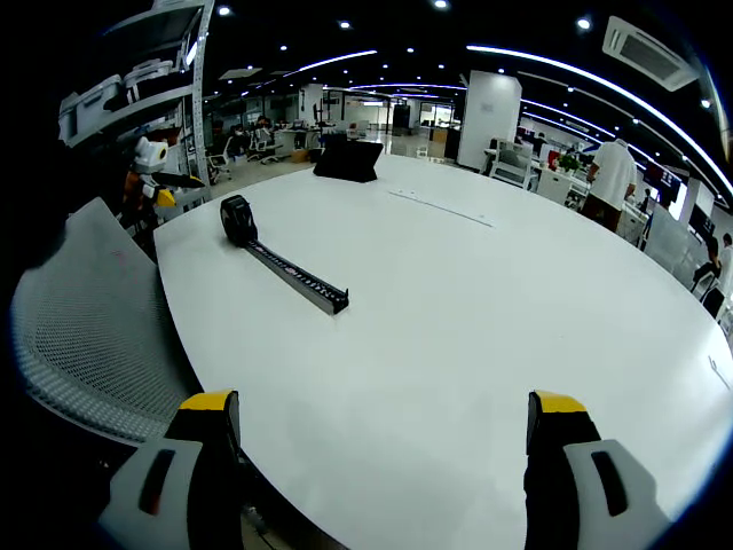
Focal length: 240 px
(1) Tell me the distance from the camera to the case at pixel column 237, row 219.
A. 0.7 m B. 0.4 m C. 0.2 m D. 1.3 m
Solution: B.
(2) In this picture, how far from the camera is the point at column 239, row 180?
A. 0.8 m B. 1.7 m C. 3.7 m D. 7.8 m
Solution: C.
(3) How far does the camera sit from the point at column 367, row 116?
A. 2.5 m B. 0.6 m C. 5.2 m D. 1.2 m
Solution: C.
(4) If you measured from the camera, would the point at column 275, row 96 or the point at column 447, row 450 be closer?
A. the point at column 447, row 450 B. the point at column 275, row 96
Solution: A.
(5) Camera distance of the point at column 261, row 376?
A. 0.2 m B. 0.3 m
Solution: A.
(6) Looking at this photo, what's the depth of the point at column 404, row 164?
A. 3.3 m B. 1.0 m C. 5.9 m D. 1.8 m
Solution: B.
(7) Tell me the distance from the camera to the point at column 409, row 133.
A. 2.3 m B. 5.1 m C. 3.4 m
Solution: B.
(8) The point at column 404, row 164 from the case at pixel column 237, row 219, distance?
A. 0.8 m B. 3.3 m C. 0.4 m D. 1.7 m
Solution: A.
